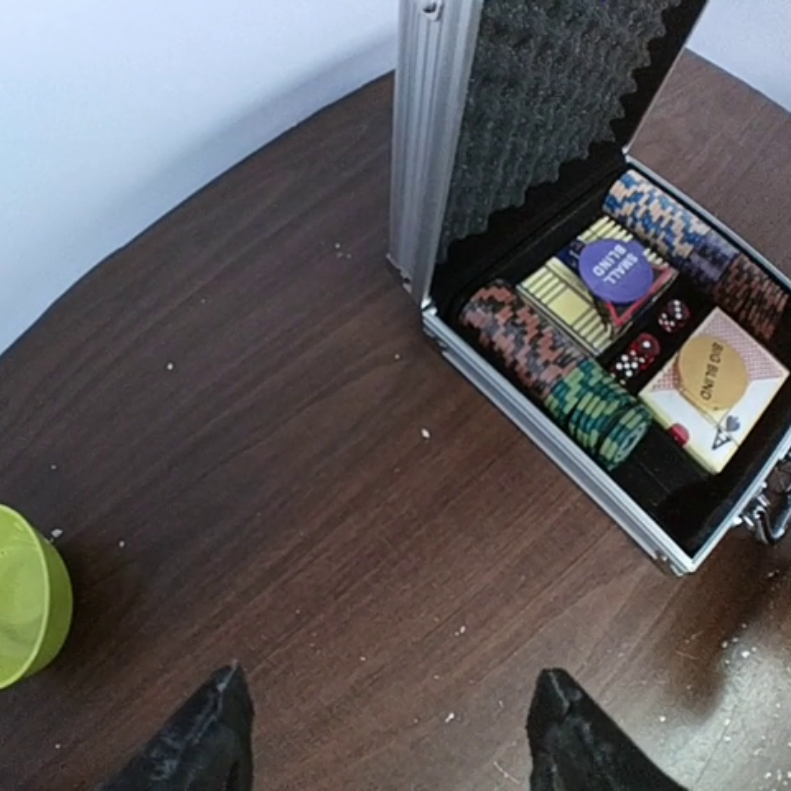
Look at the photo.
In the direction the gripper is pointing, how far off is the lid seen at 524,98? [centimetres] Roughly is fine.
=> About 20 cm.
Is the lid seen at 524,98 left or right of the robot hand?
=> Right.
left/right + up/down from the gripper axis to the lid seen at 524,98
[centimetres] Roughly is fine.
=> Right by 6 cm, then up by 13 cm.
